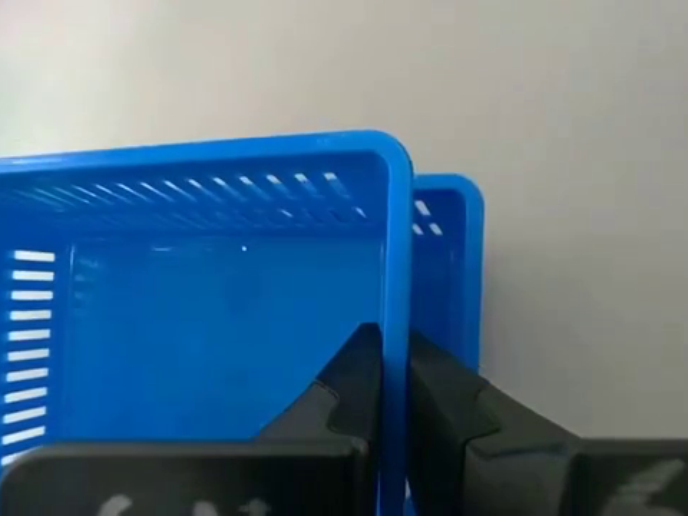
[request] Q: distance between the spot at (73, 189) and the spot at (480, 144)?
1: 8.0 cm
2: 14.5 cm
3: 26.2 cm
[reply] 2
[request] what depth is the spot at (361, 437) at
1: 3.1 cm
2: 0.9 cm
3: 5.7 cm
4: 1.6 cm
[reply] 3
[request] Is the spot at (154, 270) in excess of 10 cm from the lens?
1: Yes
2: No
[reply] 1
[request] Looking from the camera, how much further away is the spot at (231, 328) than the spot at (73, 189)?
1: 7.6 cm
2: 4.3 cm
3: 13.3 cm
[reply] 2
